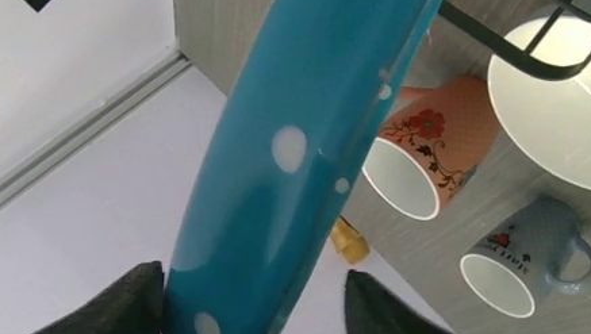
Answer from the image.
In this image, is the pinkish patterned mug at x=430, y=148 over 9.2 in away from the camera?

Yes

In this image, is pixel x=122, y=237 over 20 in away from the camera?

Yes

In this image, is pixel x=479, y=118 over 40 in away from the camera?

No

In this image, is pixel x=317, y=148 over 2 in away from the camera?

Yes

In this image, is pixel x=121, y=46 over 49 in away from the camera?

No

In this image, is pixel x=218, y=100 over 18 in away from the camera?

Yes

